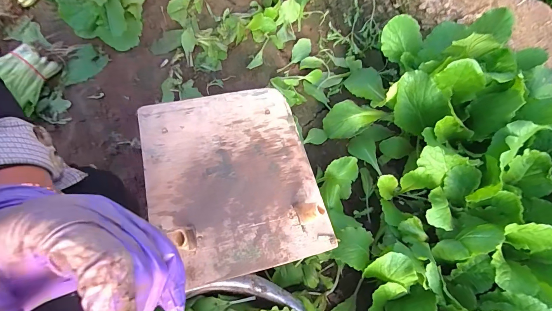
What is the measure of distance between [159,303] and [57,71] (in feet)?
2.769

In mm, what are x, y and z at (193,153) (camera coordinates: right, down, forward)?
(-139, -4, 515)

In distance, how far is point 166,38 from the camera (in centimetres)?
86.1

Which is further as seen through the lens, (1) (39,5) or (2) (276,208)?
(1) (39,5)

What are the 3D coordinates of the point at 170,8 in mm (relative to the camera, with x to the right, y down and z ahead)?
(-308, -429, 895)

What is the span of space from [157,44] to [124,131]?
0.932 feet

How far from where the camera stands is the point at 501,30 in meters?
0.639

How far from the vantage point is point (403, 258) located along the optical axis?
0.457 metres

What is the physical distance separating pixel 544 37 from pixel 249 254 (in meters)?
0.823

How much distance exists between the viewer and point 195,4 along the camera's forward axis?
88.6 cm

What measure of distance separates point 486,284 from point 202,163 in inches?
20.57

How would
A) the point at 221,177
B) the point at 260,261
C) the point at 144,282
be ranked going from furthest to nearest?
the point at 221,177
the point at 260,261
the point at 144,282

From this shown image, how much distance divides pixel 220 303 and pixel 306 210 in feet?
0.724

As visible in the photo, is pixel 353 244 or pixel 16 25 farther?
pixel 16 25

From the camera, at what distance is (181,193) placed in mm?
485

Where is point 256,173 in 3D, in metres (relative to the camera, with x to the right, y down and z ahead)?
(-0.033, 0.031, 0.512)

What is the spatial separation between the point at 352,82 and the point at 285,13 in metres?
0.285

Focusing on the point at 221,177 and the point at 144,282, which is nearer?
the point at 144,282

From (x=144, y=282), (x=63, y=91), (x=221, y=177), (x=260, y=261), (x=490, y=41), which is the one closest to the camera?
(x=144, y=282)

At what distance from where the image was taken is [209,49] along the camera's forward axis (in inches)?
32.62

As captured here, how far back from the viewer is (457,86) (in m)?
0.602

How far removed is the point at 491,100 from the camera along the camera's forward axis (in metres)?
0.562

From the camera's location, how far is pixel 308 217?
46.2cm
